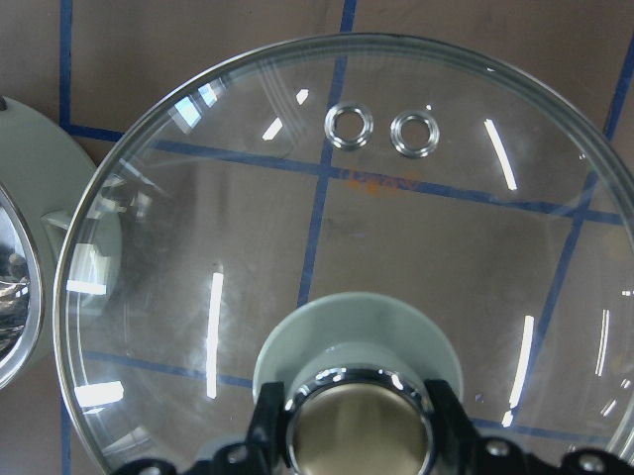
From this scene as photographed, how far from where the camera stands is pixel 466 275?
0.40 meters

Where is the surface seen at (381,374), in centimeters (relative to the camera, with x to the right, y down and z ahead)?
(1.7, 4.0, 13.0)

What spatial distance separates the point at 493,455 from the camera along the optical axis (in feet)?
0.35

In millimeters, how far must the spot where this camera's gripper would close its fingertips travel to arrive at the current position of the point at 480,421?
347

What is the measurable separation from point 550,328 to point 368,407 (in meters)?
0.35

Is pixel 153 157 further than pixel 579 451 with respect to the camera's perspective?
Yes

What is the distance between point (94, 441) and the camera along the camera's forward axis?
18.7 cm

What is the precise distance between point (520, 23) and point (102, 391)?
39.6 centimetres

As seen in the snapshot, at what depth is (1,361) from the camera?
0.35 m

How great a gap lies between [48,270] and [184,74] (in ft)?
0.65

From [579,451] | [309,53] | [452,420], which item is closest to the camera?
[579,451]

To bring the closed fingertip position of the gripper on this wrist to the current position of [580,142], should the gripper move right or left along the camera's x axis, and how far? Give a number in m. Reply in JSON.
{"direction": "right", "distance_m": 0.090}

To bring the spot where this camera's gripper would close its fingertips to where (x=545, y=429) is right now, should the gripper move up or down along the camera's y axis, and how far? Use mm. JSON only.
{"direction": "down", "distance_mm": 154}

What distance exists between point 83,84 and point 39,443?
412 mm

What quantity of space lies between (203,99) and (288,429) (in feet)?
0.40

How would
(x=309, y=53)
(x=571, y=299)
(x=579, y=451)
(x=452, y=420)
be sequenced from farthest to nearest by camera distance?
(x=571, y=299) → (x=309, y=53) → (x=452, y=420) → (x=579, y=451)

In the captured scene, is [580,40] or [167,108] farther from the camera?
[580,40]

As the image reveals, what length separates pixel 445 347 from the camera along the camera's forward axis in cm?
15.1

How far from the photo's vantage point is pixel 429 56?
6.45 inches

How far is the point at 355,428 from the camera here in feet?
0.41

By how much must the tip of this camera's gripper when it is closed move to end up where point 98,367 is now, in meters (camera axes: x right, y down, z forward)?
(-0.105, -0.004, 0.033)

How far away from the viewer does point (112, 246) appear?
189 mm

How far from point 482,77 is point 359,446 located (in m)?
0.13

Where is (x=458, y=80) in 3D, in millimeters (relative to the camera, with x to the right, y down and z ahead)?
(50, -58, 171)

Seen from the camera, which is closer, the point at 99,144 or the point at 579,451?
the point at 579,451

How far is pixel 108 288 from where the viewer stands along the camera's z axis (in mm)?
192

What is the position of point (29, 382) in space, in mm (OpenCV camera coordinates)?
(-325, 164, 504)
